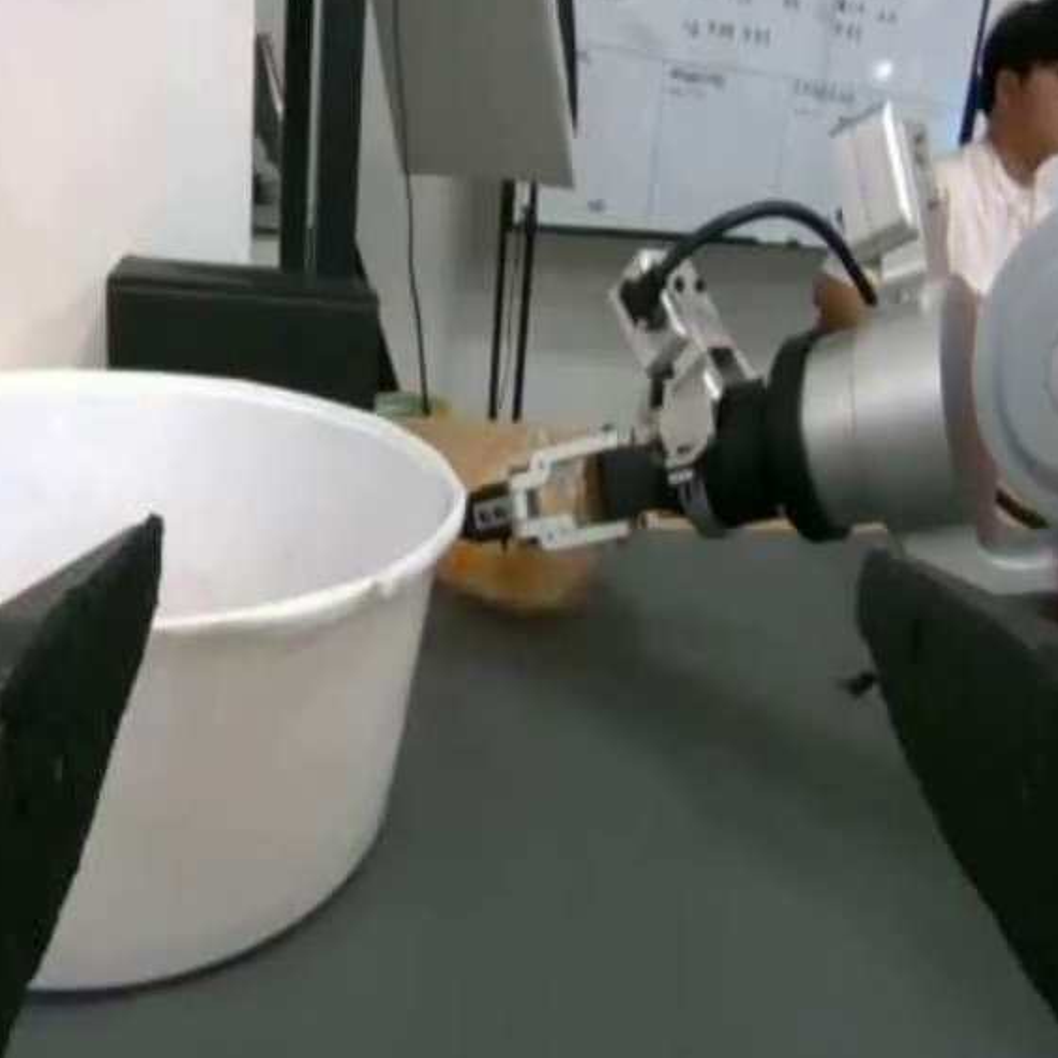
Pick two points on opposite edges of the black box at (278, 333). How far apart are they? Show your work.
Real size: about 20.3 cm
Opposite edges: (107, 313), (381, 345)
Size in pixels = sqrt((381 - 107)^2 + (345 - 313)^2) = 276 px
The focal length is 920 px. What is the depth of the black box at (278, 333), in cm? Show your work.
Distance = focal length * real size / size in pixels = 920 * 20.3 / 276 = 67.7 cm
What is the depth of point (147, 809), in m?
0.24
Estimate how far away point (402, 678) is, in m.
0.29
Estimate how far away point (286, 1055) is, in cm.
24.7
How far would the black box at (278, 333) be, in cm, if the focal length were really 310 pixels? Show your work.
Distance = focal length * real size / size in pixels = 310 * 20.3 / 276 = 22.8 cm
